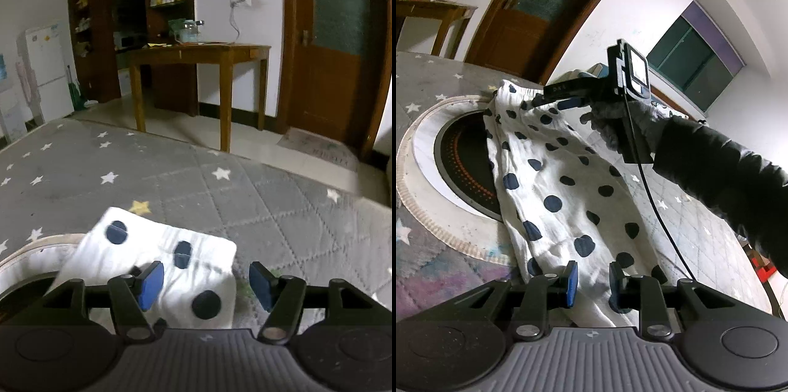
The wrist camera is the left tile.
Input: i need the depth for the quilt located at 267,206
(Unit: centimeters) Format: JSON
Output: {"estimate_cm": 23.0}
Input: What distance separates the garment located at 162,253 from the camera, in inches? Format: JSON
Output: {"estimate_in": 6.7}
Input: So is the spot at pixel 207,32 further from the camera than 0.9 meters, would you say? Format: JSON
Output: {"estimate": true}
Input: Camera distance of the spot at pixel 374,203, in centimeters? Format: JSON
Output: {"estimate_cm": 22.4}
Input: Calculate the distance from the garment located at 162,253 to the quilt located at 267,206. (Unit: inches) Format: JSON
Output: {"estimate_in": 4.8}
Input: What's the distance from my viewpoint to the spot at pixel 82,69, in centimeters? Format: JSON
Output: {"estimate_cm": 296.0}
